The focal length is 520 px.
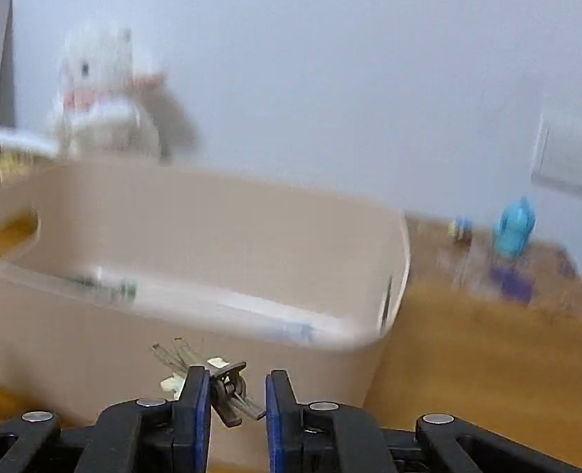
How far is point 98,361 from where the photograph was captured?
0.253 metres

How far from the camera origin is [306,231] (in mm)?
425

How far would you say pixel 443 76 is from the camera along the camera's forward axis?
640mm

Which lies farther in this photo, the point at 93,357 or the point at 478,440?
the point at 93,357

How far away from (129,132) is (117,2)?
8.38 inches

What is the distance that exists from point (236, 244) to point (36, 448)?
368 mm

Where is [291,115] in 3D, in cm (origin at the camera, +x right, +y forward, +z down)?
(0.2, 69.6, -16.4)

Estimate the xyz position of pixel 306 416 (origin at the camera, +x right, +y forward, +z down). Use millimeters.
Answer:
(3, 103, 37)

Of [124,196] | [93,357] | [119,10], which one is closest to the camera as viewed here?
[93,357]

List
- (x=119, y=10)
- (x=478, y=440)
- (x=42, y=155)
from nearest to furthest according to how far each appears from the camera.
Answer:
(x=478, y=440) < (x=42, y=155) < (x=119, y=10)

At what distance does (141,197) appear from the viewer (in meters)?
0.441

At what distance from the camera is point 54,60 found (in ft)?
2.341

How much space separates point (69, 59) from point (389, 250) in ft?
1.590

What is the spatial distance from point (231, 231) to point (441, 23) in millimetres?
405

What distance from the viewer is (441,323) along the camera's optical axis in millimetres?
478

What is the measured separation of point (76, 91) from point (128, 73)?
0.233 ft

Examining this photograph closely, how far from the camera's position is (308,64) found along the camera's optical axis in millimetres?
665

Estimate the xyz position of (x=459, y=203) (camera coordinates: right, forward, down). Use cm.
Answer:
(23.5, 70.3, -4.7)

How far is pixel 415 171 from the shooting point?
698mm

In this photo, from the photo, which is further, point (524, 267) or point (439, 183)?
point (439, 183)

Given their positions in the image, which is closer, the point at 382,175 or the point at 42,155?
the point at 42,155

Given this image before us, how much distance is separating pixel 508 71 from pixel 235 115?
14.85 inches

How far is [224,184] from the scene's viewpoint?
42.5 centimetres
